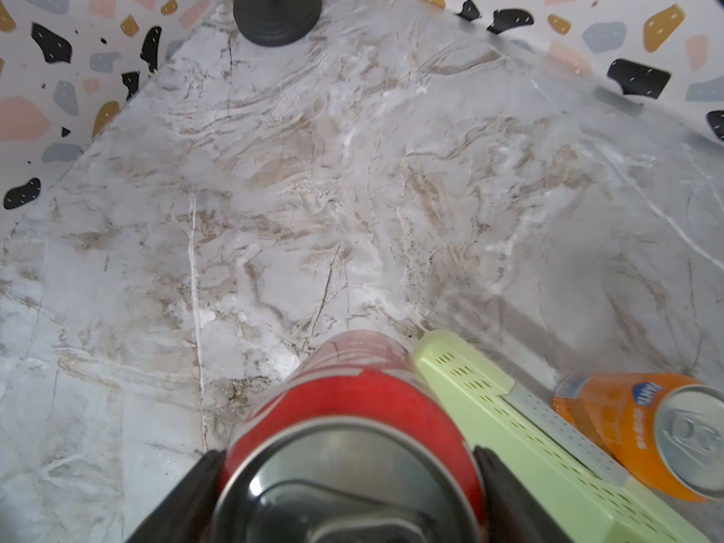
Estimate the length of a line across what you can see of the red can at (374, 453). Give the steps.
Real size ≈ 5.4 cm
Edge pixels: (227, 454), (470, 453)
Size in the image = √((470 - 227)² + (454 - 453)²) = 243 px
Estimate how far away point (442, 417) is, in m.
0.081
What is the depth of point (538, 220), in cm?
33.9
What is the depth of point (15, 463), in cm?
32.6
